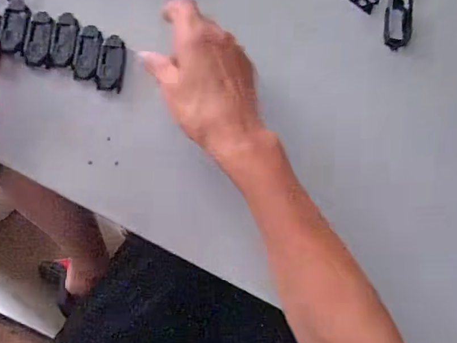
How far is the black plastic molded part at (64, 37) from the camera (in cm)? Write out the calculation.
Endpoints: (69, 13), (58, 68)
Physical span: about 5.0 cm
Apparent span = sqrt((69 - 58)^2 + (68 - 13)^2) = 56 px
Focal length: about 420 px
Distance = focal length * physical span / apparent span = 420 * 5.0 / 56 = 37.5 cm
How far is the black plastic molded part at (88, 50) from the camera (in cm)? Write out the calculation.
Endpoints: (93, 26), (81, 80)
Physical span: about 5.0 cm
Apparent span = sqrt((93 - 81)^2 + (80 - 26)^2) = 55 px
Distance = focal length * physical span / apparent span = 420 * 5.0 / 55 = 38.2 cm
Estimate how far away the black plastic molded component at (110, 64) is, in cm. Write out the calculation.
Endpoints: (117, 35), (106, 91)
Physical span: about 5.2 cm
Apparent span = sqrt((117 - 106)^2 + (91 - 35)^2) = 57 px
Distance = focal length * physical span / apparent span = 420 * 5.2 / 57 = 38.3 cm
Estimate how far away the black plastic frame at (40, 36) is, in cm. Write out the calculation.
Endpoints: (44, 12), (33, 67)
Physical span: about 5.1 cm
Apparent span = sqrt((44 - 33)^2 + (67 - 12)^2) = 56 px
Distance = focal length * physical span / apparent span = 420 * 5.1 / 56 = 38.2 cm
